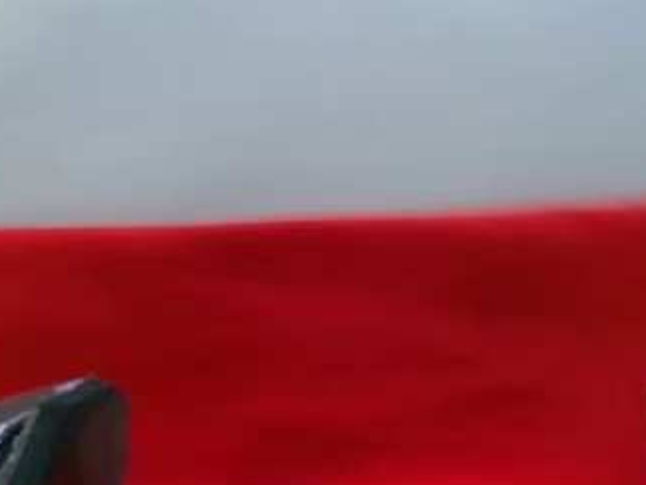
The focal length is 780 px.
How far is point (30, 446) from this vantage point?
0.069 meters

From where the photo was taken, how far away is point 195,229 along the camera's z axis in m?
0.157

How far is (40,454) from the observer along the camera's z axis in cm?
6.8

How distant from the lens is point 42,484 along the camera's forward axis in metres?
0.067

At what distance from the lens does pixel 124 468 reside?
9.5 centimetres
